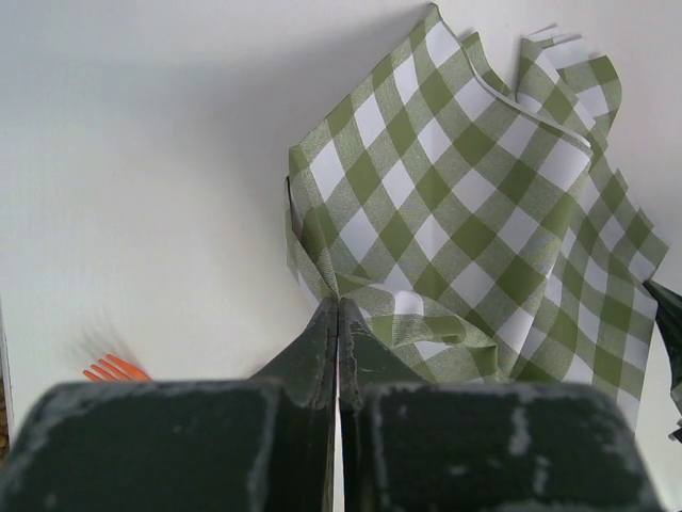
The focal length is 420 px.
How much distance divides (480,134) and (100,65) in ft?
0.83

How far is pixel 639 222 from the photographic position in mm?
377

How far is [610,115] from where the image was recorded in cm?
35.2

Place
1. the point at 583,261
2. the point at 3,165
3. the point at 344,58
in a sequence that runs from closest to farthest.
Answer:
the point at 3,165, the point at 344,58, the point at 583,261

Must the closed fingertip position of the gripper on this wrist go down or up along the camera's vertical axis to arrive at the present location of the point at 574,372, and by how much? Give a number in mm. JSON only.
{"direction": "down", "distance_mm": 72}

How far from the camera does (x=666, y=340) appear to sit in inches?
13.10

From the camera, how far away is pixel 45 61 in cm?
22.8

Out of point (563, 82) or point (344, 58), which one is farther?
point (563, 82)

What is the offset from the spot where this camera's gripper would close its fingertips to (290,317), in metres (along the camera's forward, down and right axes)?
(0.137, 0.023, -0.035)

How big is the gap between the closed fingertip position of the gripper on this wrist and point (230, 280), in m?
0.14

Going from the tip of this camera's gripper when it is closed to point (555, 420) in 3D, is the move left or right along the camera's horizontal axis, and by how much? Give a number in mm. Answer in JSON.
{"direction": "right", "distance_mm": 19}

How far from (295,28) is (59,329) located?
237mm

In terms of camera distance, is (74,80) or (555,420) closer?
(555,420)

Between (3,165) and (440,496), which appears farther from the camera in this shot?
(3,165)

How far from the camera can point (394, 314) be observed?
20.0 centimetres

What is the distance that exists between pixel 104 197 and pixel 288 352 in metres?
0.20

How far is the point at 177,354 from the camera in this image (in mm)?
265

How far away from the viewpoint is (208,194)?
10.31 inches

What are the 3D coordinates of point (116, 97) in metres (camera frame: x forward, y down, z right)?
(0.241, -0.093, -0.133)

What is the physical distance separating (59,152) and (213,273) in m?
0.11

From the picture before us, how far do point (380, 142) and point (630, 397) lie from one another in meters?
0.27

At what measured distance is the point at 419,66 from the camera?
0.952 feet

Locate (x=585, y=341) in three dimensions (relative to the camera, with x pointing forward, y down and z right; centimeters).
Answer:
(33.5, 6.9, 19.7)

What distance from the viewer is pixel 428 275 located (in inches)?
11.86

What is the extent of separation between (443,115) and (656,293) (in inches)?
9.68

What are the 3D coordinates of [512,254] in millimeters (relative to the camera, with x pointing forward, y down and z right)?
(287, -2, 117)

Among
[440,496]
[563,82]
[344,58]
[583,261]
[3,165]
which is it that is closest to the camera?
[440,496]
